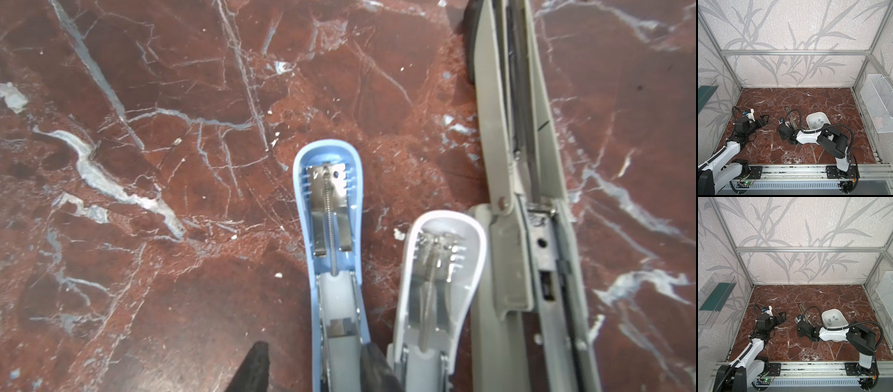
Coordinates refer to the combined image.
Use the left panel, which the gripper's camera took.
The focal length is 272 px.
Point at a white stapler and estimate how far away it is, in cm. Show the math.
Position in the image: (440, 257)
Edge pixels: (397, 313), (462, 328)
Size in pixels = sqrt((462 - 397)^2 + (328 - 313)^2) = 67 px
Actual size ≈ 2.6 cm
Depth = focal length * actual size / size in pixels = 272 * 2.6 / 67 = 10.6 cm
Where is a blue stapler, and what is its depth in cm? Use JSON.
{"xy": [326, 215], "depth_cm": 11.8}
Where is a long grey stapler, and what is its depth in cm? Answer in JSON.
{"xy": [519, 124], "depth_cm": 13.0}
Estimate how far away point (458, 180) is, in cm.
14.8
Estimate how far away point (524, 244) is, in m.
0.108
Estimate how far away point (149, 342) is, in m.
0.131
